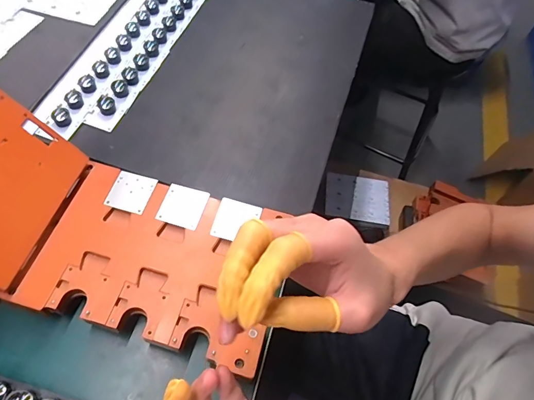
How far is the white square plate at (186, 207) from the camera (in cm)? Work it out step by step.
Edges: (163, 200), (202, 212)
True size: about 4.4 cm
Size in the image = sqrt((202 - 163)^2 + (212 - 200)^2) = 41 px
Focal length: about 380 px
Depth = focal length * true size / size in the image = 380 * 4.4 / 41 = 40.8 cm
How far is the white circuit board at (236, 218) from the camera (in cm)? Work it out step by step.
Edges: (219, 206), (260, 218)
True size: about 4.5 cm
Size in the image = sqrt((260 - 219)^2 + (218 - 206)^2) = 43 px
Depth = focal length * true size / size in the image = 380 * 4.5 / 43 = 39.8 cm
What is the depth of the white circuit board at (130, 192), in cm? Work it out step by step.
Edges: (139, 175), (121, 210)
True size: about 4.3 cm
Size in the image = sqrt((139 - 121)^2 + (210 - 175)^2) = 39 px
Depth = focal length * true size / size in the image = 380 * 4.3 / 39 = 41.9 cm
